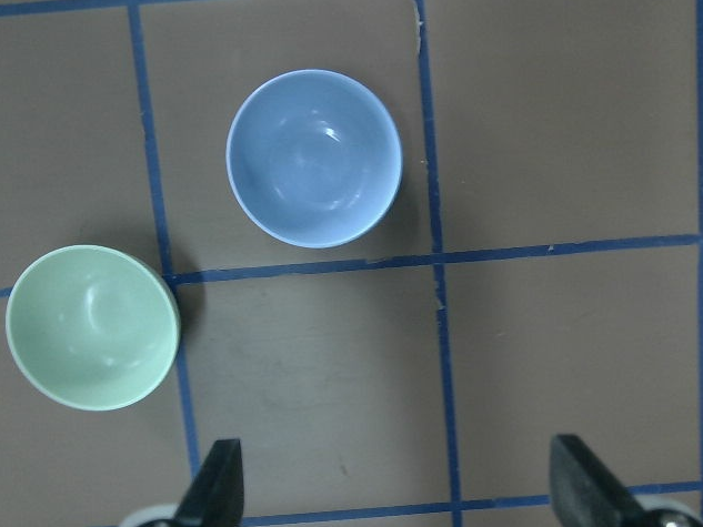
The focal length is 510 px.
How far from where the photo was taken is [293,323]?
0.469 m

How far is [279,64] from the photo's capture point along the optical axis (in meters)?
0.443

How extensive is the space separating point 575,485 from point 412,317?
342mm

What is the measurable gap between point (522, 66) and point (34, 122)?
425mm

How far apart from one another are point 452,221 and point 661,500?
34.1 centimetres

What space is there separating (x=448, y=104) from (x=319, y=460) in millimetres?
346

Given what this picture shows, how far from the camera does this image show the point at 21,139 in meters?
0.448

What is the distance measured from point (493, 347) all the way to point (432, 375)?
0.202ft

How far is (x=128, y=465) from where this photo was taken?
482 mm

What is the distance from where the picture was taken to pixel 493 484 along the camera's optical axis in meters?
0.489

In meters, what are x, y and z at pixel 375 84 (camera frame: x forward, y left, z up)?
(0.446, -0.021, 0.155)

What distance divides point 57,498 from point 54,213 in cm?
26.9

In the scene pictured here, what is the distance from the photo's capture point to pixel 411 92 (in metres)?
0.447

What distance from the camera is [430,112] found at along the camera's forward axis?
449mm

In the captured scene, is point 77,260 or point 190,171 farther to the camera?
point 190,171

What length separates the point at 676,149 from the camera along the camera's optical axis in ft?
1.493

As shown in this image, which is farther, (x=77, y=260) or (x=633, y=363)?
(x=633, y=363)

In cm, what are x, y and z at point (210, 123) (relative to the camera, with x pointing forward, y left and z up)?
(44.8, 12.2, 12.2)

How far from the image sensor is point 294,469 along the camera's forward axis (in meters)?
0.485

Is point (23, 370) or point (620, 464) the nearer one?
point (23, 370)

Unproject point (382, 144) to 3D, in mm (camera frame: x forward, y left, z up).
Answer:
(416, -25, 96)
